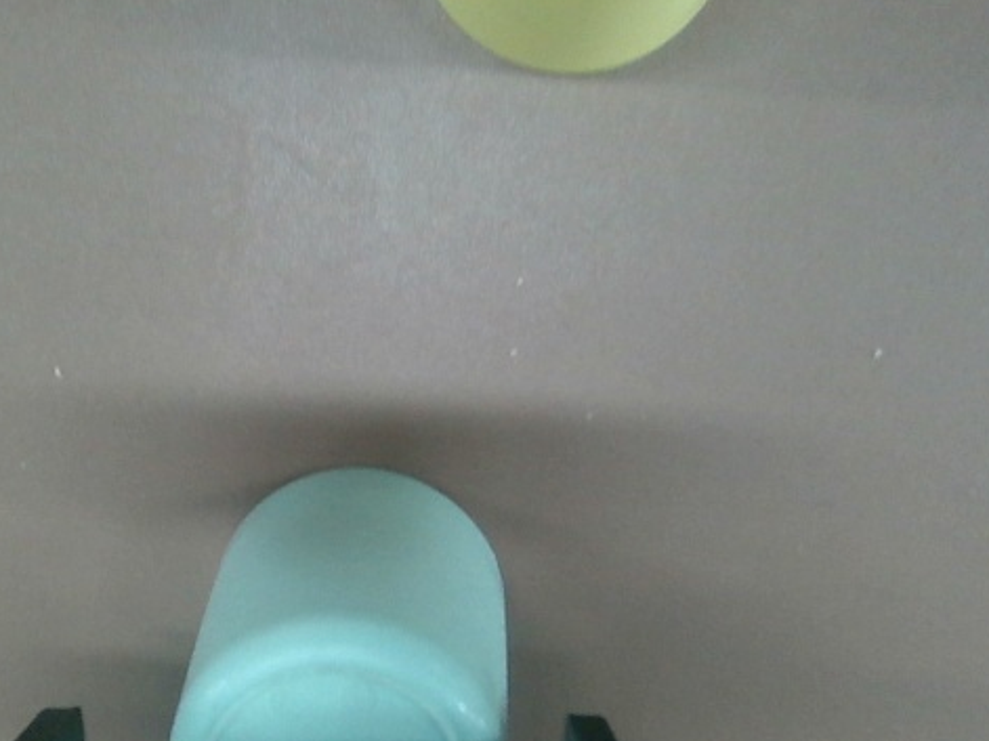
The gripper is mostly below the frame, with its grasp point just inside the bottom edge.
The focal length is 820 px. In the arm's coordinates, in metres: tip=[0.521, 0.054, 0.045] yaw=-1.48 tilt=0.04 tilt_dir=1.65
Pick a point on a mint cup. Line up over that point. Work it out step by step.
Mint cup: at (343, 710)
Where the gripper would land: (331, 735)
Error right in the picture ≈ 0.006 m
Error up in the picture ≈ 0.023 m
Picture right, in the arm's axes = (cos(yaw), sin(yaw)) = (cos(-1.48), sin(-1.48)) = (0.091, -0.996)
Picture up, in the arm's axes = (-sin(yaw), cos(yaw)) = (0.996, 0.091)
Move = error right × picture right + error up × picture up = 0.006 × (0.091, -0.996) + 0.023 × (0.996, 0.091) = (0.023, -0.004) m
Target = tip + move = (0.521, 0.054) + (0.023, -0.004) = (0.544, 0.050) m
Length of the move = √(0.023² + (-0.004)²) = 0.023 m
Lined up before moving (within 0.02 m)? 0.023 ≥ 0.02, so no
